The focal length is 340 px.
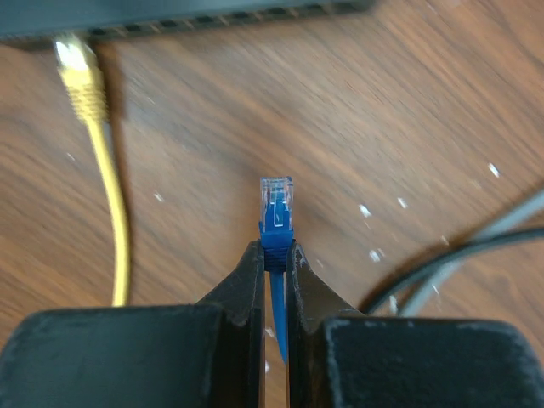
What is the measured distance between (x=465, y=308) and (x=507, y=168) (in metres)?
0.08

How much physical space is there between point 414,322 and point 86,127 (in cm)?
17.4

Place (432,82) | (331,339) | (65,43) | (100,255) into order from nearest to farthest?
(331,339) < (65,43) < (432,82) < (100,255)

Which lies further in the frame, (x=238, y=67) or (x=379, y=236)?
(x=379, y=236)

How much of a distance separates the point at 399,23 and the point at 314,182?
82 millimetres

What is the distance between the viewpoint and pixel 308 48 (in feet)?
0.50

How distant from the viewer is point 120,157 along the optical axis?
165 mm

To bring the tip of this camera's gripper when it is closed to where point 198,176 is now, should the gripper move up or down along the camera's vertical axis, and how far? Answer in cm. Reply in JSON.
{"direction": "up", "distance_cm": 3.4}

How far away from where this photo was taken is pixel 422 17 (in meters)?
0.15

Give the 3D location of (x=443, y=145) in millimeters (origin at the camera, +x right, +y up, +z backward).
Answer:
(81, 31, -164)

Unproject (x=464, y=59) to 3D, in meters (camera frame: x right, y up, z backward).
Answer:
(0.086, 0.070, -0.154)

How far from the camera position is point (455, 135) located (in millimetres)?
162

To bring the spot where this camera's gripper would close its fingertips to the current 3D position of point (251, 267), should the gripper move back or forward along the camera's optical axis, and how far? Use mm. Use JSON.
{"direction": "back", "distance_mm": 39}

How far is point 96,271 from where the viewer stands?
0.18 meters

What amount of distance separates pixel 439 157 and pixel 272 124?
85mm

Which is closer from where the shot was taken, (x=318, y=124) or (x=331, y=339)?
(x=331, y=339)

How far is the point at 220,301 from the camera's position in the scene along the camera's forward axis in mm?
82

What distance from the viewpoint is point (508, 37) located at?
15.1cm

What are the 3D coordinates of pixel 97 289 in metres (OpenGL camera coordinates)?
(-0.100, -0.044, -0.182)

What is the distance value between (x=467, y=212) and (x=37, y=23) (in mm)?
208

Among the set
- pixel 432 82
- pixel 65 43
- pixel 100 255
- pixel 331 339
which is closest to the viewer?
pixel 331 339

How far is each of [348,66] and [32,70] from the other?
0.482 ft

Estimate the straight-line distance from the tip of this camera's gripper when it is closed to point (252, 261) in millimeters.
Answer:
33

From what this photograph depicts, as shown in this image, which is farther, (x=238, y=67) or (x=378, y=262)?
(x=378, y=262)

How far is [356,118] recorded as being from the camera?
160 mm

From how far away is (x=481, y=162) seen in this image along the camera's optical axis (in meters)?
0.17

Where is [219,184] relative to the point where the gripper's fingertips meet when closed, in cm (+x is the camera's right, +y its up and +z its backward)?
(-2.8, 3.0, -1.9)
